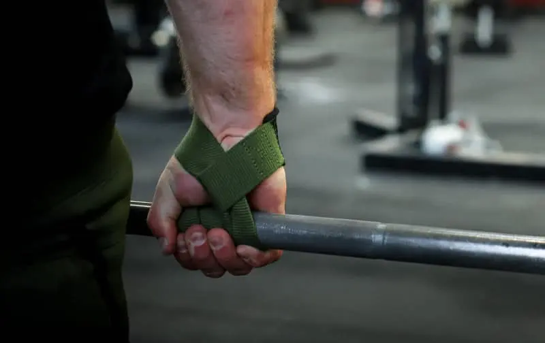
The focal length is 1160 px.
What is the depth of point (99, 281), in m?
0.96
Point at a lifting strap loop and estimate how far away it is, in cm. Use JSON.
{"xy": [229, 177], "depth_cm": 97.3}
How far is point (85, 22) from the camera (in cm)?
92.5
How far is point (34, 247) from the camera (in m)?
0.92
